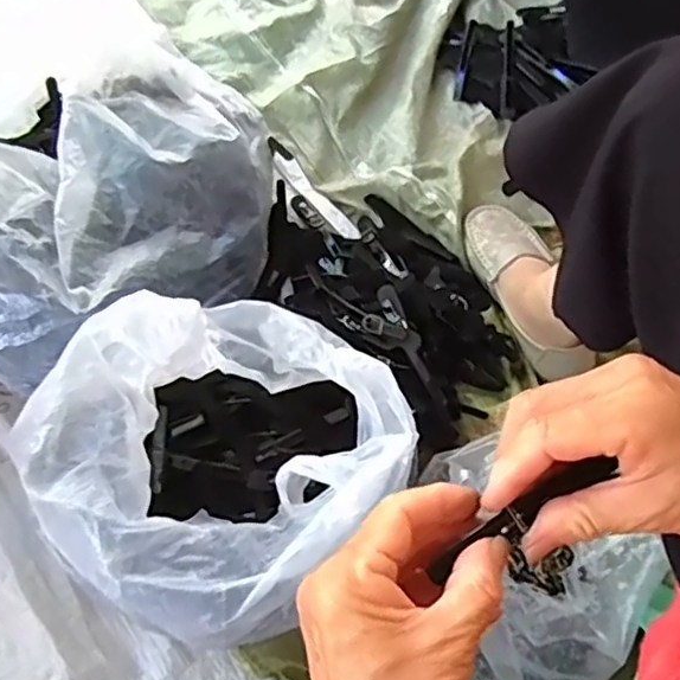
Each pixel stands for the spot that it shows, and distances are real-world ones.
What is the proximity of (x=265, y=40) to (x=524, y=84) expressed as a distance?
32.5 cm

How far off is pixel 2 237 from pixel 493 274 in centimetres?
45.8

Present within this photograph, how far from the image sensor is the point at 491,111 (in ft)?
2.673

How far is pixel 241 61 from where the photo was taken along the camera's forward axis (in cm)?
87.1

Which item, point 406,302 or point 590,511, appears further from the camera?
point 406,302

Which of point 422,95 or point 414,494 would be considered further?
point 422,95

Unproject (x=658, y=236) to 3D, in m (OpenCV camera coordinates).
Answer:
(0.168, -0.055, 0.364)

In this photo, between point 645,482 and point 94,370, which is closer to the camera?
point 645,482

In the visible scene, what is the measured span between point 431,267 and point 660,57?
14.67 inches

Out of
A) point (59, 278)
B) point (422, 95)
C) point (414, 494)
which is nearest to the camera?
point (414, 494)

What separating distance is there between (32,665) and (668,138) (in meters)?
0.640

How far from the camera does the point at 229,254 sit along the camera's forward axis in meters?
0.697

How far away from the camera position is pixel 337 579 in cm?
25.3

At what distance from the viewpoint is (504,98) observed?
82.3 centimetres

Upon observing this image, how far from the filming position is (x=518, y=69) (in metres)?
0.824

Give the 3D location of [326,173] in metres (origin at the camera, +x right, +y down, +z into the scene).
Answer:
(-0.016, -0.195, 0.815)

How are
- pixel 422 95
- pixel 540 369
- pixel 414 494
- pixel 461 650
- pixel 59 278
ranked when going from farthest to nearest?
pixel 422 95 > pixel 540 369 > pixel 59 278 > pixel 414 494 > pixel 461 650

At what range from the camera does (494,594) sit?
0.850 feet

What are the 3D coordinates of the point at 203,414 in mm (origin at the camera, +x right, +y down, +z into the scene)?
(-127, 68, 657)

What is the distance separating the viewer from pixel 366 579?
0.830 ft

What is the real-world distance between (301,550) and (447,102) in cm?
57.6

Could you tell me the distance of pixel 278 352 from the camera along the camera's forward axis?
1.925ft

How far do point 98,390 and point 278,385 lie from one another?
0.145 metres
